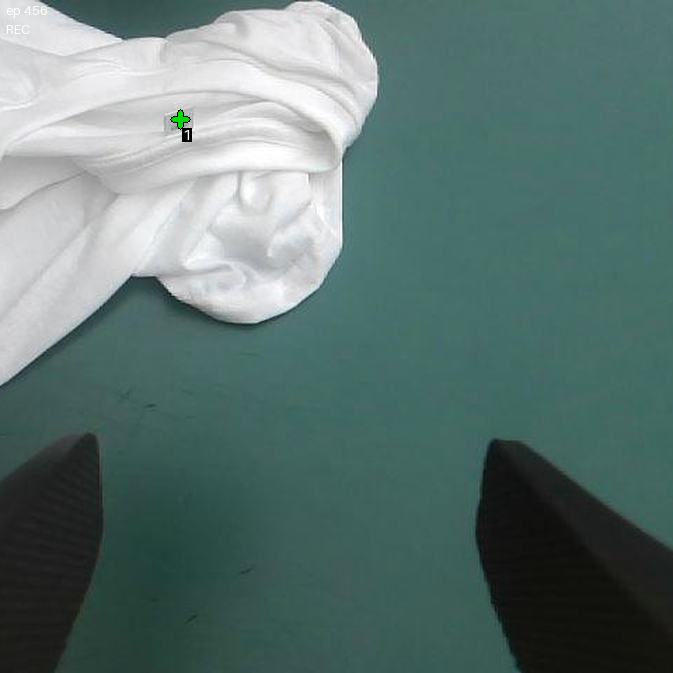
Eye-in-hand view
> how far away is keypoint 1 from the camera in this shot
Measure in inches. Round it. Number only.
14
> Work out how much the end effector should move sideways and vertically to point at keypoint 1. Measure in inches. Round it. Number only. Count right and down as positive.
-2, -1
